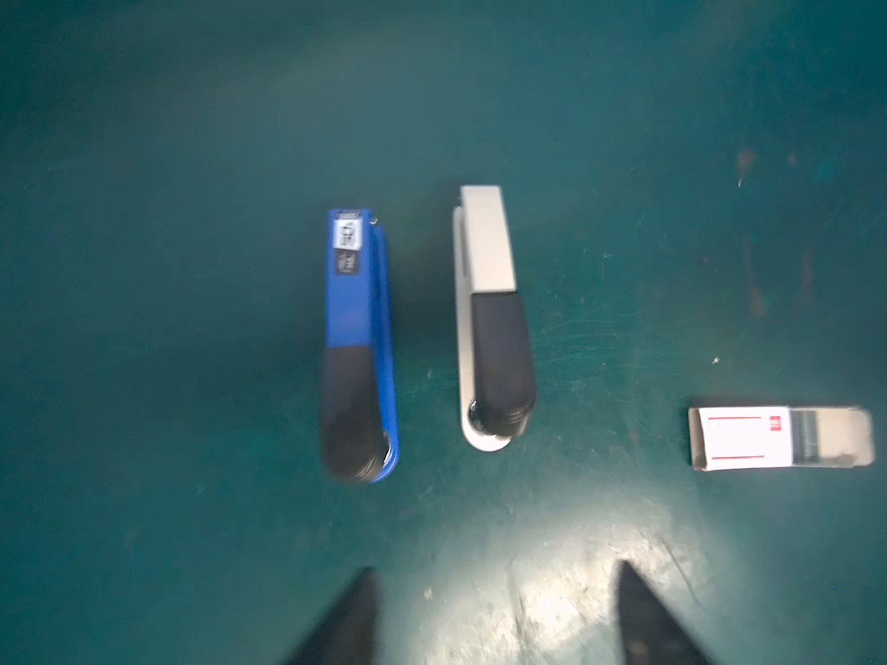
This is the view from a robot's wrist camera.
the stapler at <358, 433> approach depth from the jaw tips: 8.8 centimetres
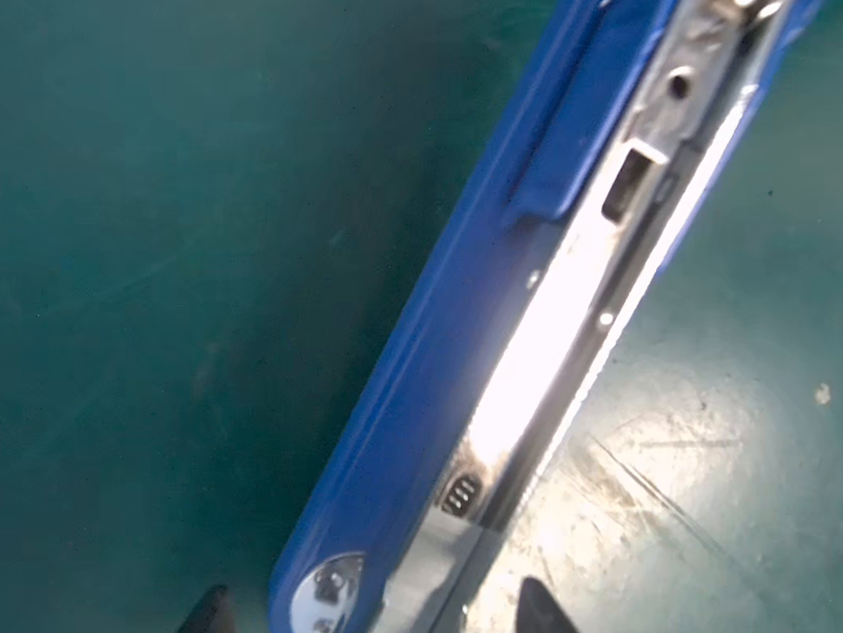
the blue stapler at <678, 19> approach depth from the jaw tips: 3.1 centimetres
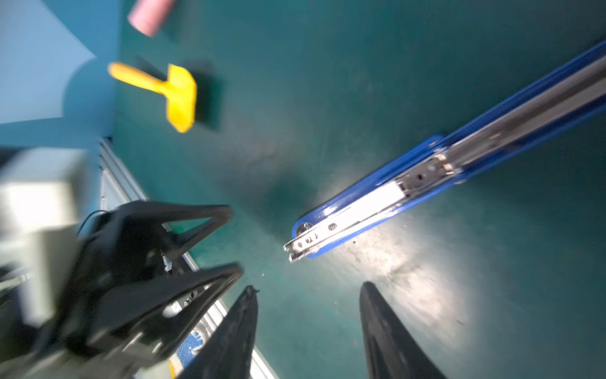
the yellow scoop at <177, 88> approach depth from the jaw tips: 23.1 centimetres
